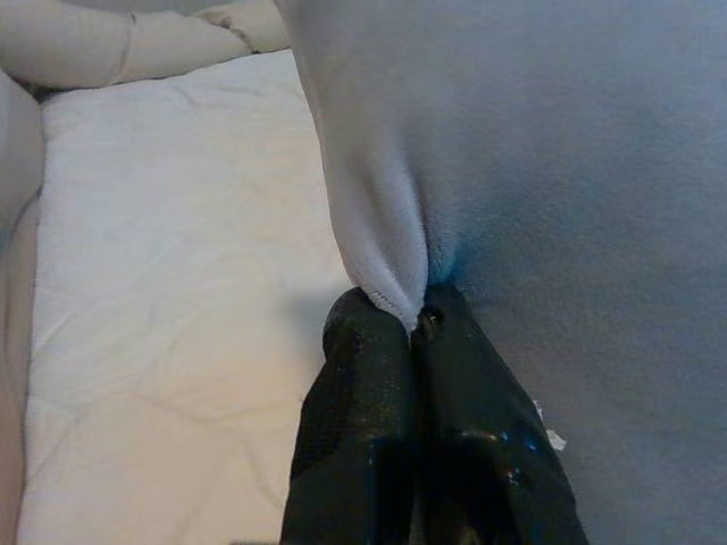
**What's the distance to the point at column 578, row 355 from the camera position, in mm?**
I'd estimate 88 mm.

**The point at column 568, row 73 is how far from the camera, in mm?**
Around 84 mm.

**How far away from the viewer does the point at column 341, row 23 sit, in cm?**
The point at column 341, row 23 sits about 10.6 cm away.

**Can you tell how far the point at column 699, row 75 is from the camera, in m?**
Close to 0.080 m.

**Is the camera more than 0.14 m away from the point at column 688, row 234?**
No

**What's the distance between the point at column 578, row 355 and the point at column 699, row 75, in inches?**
Straight line: 2.1 in.

